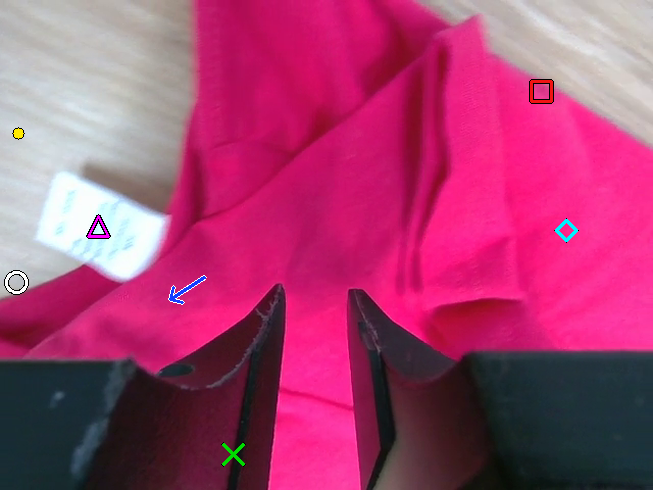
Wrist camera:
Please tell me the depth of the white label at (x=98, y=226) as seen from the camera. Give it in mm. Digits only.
131

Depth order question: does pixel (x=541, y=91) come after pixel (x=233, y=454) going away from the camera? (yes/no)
Yes.

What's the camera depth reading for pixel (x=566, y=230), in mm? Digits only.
172

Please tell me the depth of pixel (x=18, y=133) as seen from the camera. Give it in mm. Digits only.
134

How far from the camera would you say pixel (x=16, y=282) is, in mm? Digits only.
153

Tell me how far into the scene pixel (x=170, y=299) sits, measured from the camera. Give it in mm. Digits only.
142

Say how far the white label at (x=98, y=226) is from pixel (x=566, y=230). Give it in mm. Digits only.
184

